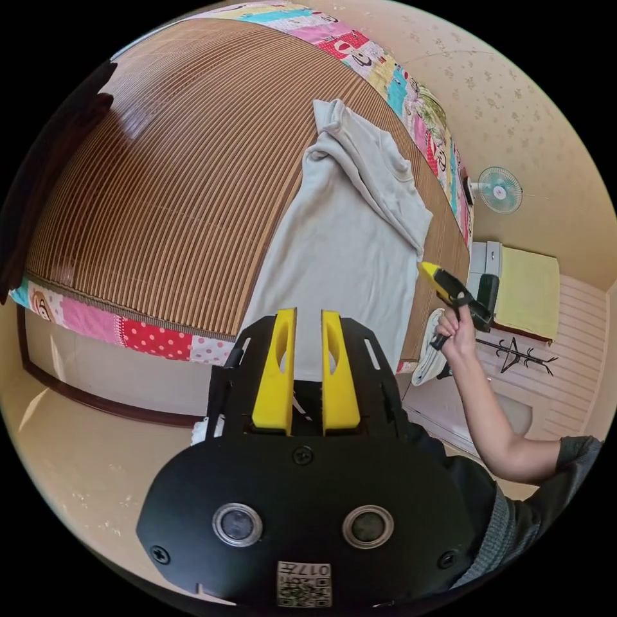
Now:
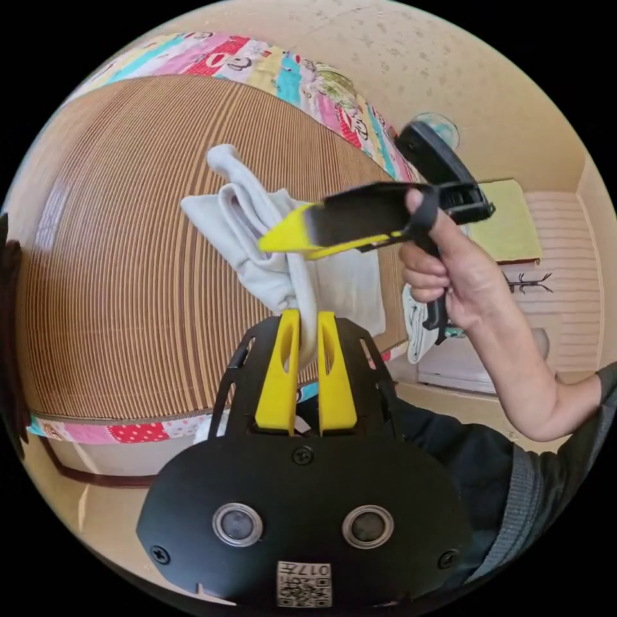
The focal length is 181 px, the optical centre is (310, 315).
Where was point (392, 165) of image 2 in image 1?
[456, 202]
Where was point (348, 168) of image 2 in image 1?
[424, 189]
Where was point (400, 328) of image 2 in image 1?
[416, 347]
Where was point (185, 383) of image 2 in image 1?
[239, 307]
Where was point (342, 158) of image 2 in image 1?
[422, 179]
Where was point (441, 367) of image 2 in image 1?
[425, 407]
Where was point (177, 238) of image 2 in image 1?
[286, 182]
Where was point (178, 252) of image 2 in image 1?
[283, 193]
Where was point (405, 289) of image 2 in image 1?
[432, 314]
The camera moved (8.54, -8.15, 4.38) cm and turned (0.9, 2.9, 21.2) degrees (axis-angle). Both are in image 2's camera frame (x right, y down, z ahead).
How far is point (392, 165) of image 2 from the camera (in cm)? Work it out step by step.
In image 1: (456, 202)
Lens distortion: too large to triangulate
Estimated depth ≈ 83.1 cm
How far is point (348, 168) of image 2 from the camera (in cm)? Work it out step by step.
In image 1: (424, 189)
Lens distortion: too large to triangulate
Estimated depth ≈ 54.6 cm
